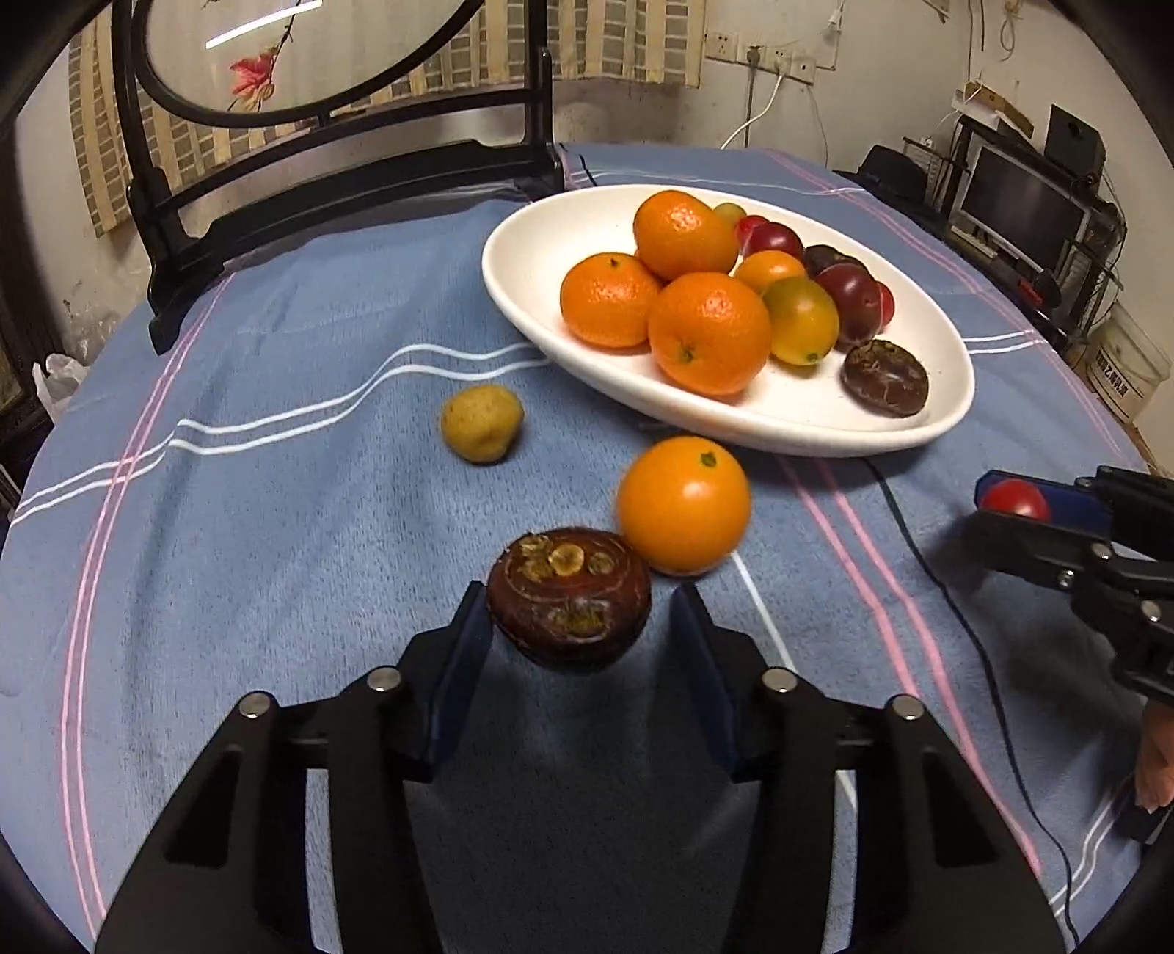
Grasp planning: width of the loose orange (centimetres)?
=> about 3.5 cm
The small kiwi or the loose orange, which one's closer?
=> the loose orange
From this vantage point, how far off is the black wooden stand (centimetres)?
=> about 26.5 cm
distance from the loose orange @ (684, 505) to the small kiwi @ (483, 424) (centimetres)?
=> about 7.0 cm
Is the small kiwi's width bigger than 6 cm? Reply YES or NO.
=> NO
